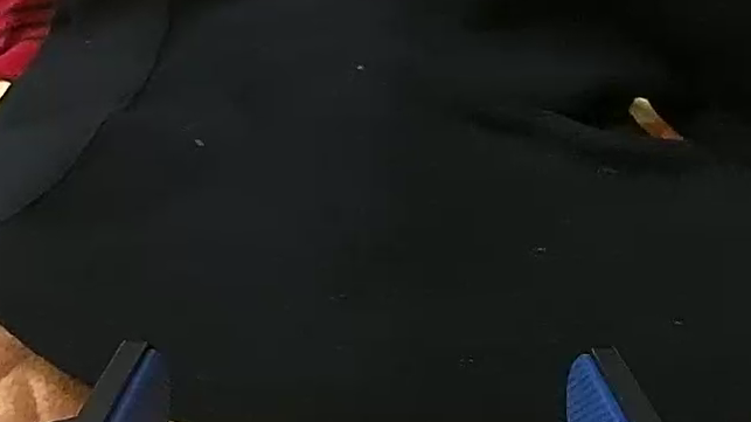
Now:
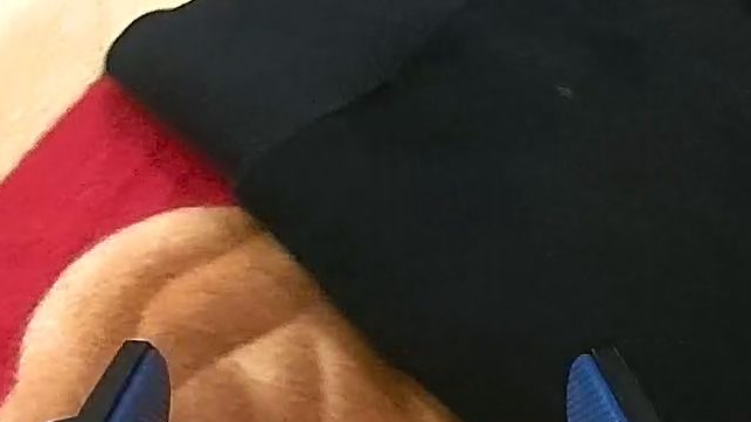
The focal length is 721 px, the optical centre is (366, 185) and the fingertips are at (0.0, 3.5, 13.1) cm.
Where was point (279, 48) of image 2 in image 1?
out of view
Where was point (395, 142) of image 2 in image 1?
[52, 228]
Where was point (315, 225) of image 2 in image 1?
[11, 302]
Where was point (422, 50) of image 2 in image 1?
[81, 157]
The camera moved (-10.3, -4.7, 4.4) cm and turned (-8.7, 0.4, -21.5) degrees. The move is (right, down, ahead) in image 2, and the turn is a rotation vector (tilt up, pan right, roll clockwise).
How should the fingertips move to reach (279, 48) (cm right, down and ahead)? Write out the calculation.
Match in image 1: out of view, so can't triangulate
Depth ≈ 17.9 cm
Right of the camera = (x − centre x) × depth ÷ focal length = (279 − 366) × 17.9 ÷ 721 = -2.2 cm
Down from the camera = (y − centre y) × depth ÷ focal length = (48 − 185) × 17.9 ÷ 721 = -3.4 cm
From the fingertips = (right, down, depth) − fingertips = (-2.2, -3.4, 17.9) − (0.0, 3.5, 13.1) = (-2.2, -6.9, 4.8) cm
If I closed now, would that point be between the fingertips? no
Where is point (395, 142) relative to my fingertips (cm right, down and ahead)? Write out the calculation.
Match in image 1: (52, 228)
Lens distortion: too large to triangulate
Depth ≈ 17.2 cm
Right of the camera = (x − centre x) × depth ÷ focal length = (395 − 366) × 17.2 ÷ 721 = 0.7 cm
Down from the camera = (y − centre y) × depth ÷ focal length = (142 − 185) × 17.2 ÷ 721 = -1.0 cm
From the fingertips = (right, down, depth) − fingertips = (0.7, -1.0, 17.2) − (0.0, 3.5, 13.1) = (0.7, -4.5, 4.1) cm
If I closed now, would that point be between the fingertips? no
